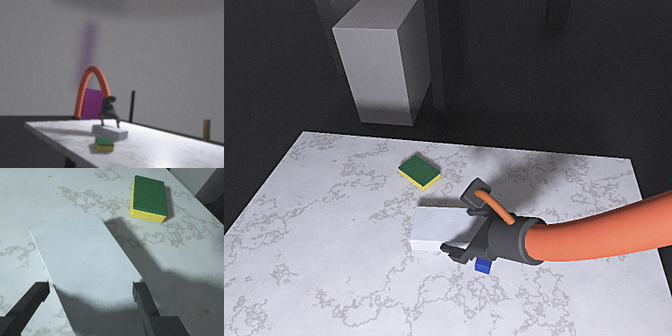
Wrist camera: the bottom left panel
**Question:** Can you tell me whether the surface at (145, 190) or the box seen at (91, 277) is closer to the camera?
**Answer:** the box seen at (91, 277)

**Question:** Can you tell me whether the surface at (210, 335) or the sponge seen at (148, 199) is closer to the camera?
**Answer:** the surface at (210, 335)

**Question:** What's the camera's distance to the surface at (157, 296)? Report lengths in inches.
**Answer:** 7.9 in

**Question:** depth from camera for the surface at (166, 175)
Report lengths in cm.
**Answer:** 36.8 cm

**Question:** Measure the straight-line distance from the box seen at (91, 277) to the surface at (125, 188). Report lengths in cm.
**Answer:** 23.4 cm

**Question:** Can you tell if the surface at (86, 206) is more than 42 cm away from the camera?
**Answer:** no

